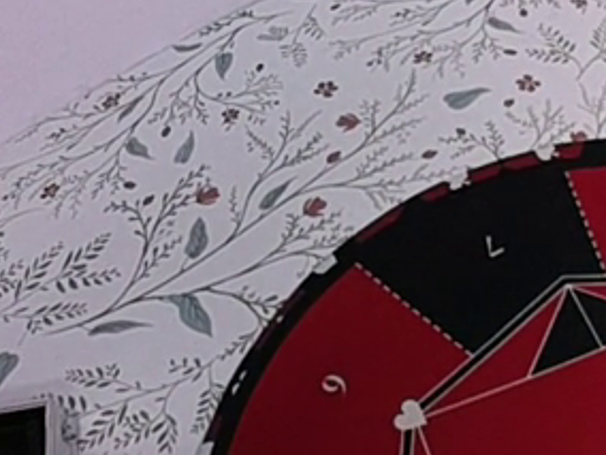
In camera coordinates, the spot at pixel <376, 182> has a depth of 45 centimetres.
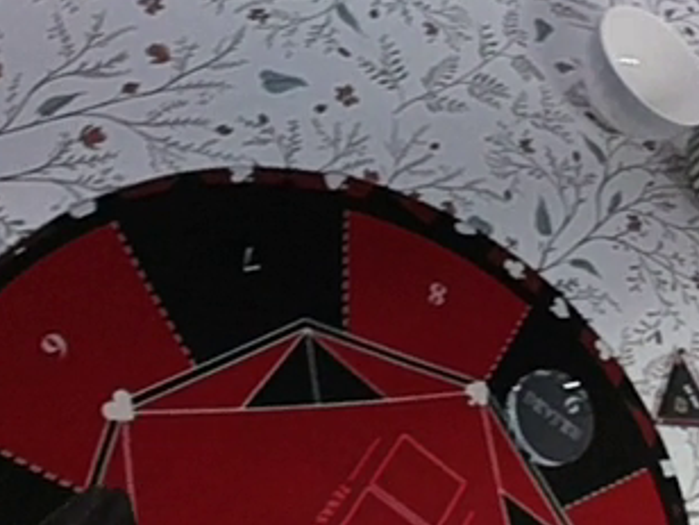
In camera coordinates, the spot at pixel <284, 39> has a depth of 50 centimetres.
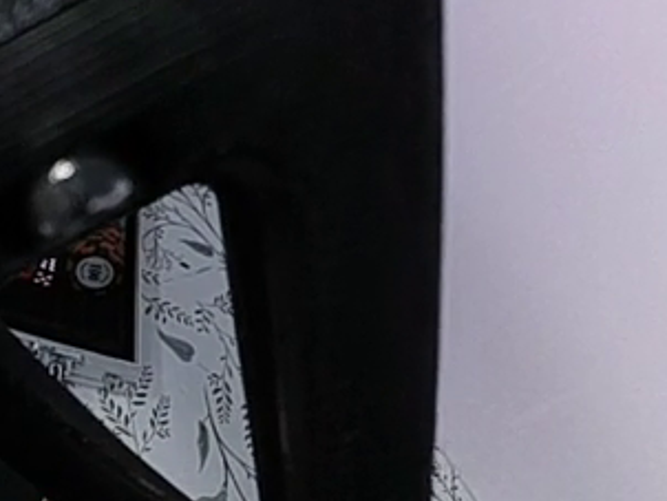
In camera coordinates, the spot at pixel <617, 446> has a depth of 53 centimetres.
